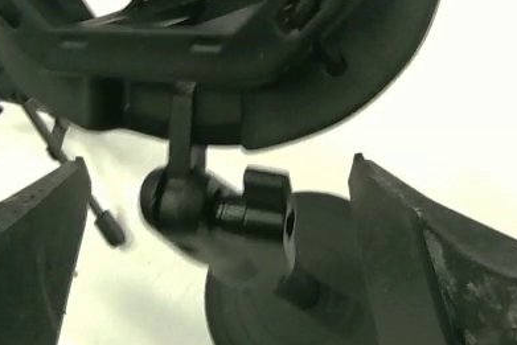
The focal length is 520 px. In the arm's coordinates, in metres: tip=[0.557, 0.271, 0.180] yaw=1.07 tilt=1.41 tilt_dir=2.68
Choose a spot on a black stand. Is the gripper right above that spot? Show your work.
Black stand: at (291, 327)
Where the gripper would land: (219, 174)
Error right in the picture ≈ -0.003 m
Error up in the picture ≈ -0.023 m
Picture right, in the arm's axes = (cos(yaw), sin(yaw)) = (cos(1.07), sin(1.07)) = (0.480, 0.877)
Picture up, in the arm's axes = (-sin(yaw), cos(yaw)) = (-0.877, 0.480)
Move = error right × picture right + error up × picture up = -0.003 × (0.480, 0.877) + (-0.023) × (-0.877, 0.480) = (0.019, -0.014) m
New position = tip + move = (0.557, 0.271) + (0.019, -0.014) = (0.576, 0.257) m
Distance to move = √(0.019² + (-0.014)²) = 0.024 m
Lined up (within 0.02 m)? 0.024 ≥ 0.02, so no
